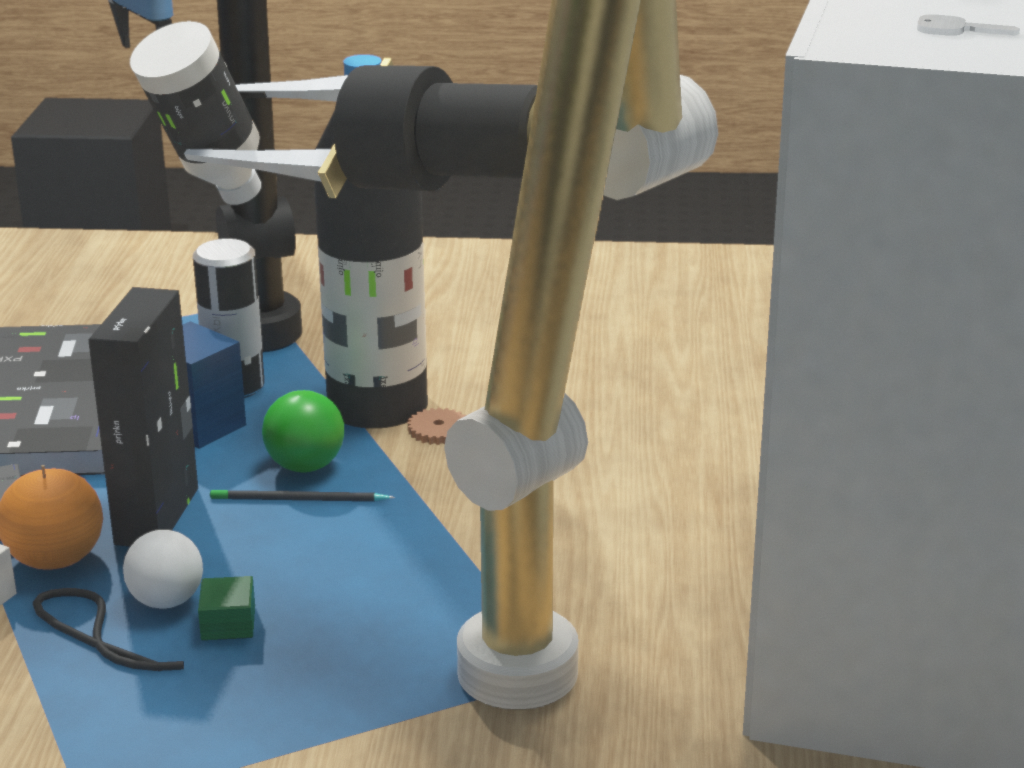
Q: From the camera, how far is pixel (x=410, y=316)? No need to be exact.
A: 1.6 meters.
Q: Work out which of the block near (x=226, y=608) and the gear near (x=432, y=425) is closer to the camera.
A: The block.
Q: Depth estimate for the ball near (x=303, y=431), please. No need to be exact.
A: 1.5 meters.
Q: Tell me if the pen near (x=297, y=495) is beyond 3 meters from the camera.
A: Nope.
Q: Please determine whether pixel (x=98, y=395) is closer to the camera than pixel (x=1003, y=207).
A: Nope.
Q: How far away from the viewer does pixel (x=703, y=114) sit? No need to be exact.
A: 1.2 meters.
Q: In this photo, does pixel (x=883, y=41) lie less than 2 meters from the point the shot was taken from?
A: Yep.
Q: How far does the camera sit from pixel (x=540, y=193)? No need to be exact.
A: 1.1 meters.
